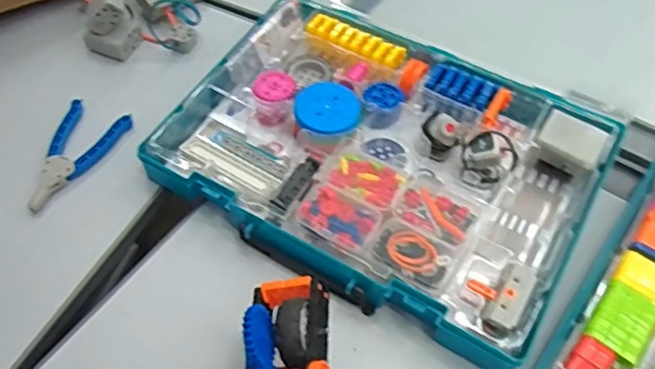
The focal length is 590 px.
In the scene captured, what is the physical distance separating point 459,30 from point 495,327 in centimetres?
38.0

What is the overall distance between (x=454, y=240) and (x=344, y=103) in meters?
0.164

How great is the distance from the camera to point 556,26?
0.717 meters

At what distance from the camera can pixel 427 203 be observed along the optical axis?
523 mm

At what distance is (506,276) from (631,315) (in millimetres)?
88

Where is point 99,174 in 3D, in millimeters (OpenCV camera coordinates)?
(-224, -10, 553)

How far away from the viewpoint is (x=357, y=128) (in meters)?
0.563

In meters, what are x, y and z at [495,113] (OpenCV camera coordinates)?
(0.150, -0.065, 0.572)

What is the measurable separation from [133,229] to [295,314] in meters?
0.207

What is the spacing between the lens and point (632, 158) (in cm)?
58.9

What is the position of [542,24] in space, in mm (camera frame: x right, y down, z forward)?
(241, -182, 719)

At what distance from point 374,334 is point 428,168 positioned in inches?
6.62

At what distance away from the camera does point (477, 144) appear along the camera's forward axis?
1.800 feet

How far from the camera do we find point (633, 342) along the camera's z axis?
1.478ft

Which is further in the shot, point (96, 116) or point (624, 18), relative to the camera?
point (624, 18)

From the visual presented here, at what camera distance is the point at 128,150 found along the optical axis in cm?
57.5

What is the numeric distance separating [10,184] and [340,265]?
0.518 metres

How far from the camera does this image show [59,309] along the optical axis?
1.564 feet

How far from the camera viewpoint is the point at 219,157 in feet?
1.810
